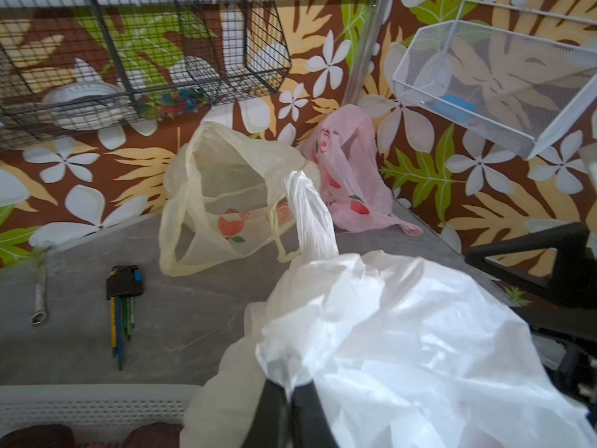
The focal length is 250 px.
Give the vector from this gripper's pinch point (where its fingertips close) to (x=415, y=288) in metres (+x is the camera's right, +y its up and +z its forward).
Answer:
(0.055, 0.024, 0.015)

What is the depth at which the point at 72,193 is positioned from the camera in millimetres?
469

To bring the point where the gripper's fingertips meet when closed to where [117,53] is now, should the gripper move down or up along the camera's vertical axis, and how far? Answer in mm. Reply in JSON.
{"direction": "up", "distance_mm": 293}

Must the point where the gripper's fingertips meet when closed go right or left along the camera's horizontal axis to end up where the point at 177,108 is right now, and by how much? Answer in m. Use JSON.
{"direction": "left", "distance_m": 0.178}

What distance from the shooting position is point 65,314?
42.2 centimetres

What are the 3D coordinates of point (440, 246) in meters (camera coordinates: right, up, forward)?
(0.350, -0.051, 0.642)

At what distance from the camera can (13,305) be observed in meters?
0.418

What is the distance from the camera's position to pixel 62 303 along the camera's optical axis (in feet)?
1.415

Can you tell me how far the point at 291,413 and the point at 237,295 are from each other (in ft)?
1.455

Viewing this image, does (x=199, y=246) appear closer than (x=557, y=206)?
Yes

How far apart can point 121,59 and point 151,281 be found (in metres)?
0.364

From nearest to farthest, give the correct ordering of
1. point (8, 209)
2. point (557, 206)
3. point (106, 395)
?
point (106, 395), point (8, 209), point (557, 206)

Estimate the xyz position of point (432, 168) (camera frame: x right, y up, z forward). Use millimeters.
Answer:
(346, 135, 666)

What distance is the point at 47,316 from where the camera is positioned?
0.417 meters

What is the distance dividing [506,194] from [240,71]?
2.011ft

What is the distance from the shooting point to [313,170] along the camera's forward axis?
46.8 cm

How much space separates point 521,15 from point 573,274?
18.21 inches

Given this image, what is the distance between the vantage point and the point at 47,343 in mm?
393

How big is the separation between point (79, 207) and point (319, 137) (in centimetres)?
52.9

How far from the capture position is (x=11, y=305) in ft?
1.367

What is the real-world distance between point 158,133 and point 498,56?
0.665 meters

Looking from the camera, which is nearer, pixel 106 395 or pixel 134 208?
pixel 106 395

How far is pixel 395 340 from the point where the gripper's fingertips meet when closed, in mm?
43

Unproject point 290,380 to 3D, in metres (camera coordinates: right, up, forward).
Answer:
(-0.003, -0.044, 0.075)

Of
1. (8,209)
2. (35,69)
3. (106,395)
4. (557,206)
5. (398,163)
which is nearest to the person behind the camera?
(106,395)

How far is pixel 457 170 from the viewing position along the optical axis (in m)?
0.616

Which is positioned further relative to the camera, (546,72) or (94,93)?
(546,72)
